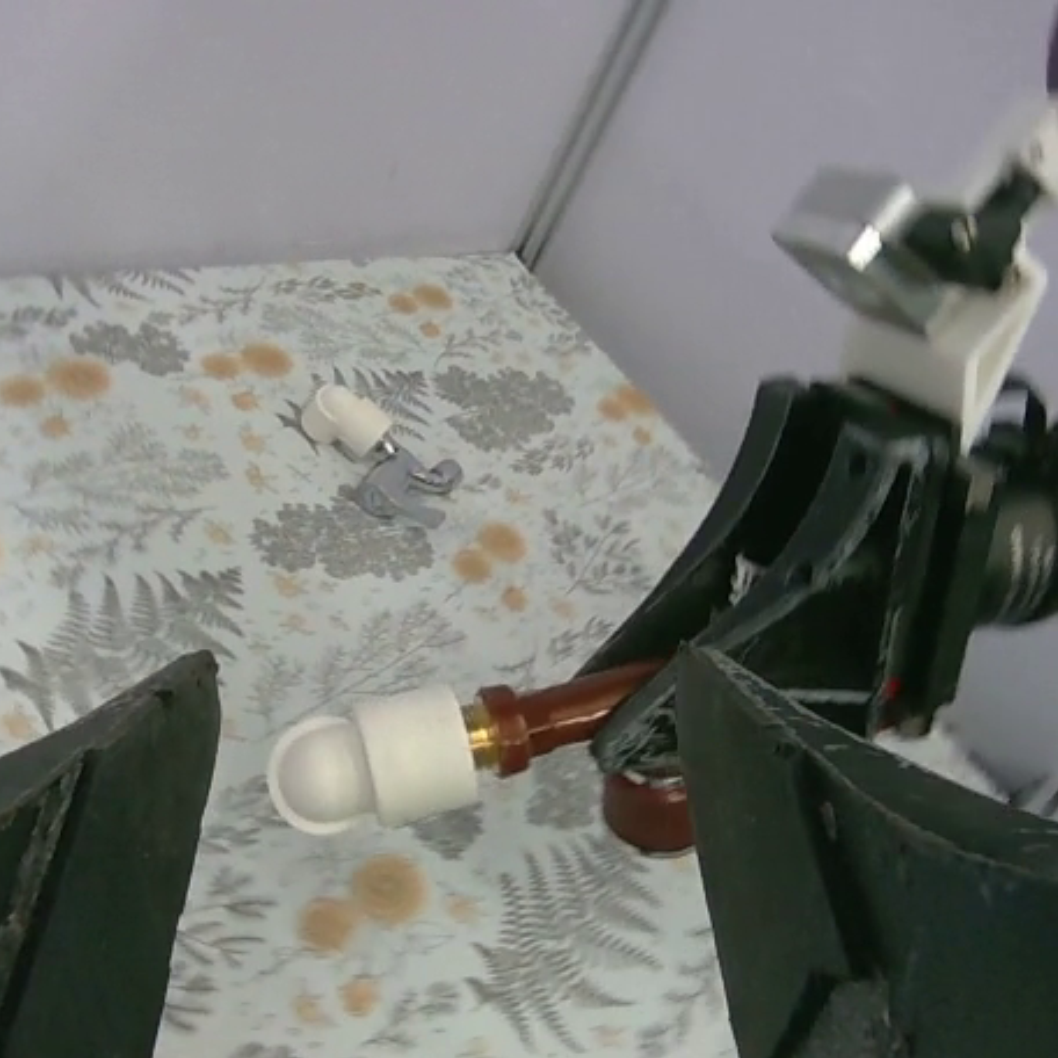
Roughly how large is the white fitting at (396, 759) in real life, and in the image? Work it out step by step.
Physical size ~ 5.8 cm
Edges: (269, 790), (467, 743)
Size in pixels = sqrt((467 - 269)**2 + (790 - 743)**2) = 204 px
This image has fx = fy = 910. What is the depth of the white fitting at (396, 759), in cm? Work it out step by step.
Depth = focal length * physical size / size in pixels = 910 * 5.8 / 204 = 25.9 cm
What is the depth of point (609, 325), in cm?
97.6
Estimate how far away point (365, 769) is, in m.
0.252
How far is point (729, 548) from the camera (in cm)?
28.4
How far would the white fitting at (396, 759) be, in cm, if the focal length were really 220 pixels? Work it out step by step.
Depth = focal length * physical size / size in pixels = 220 * 5.8 / 204 = 6.3 cm
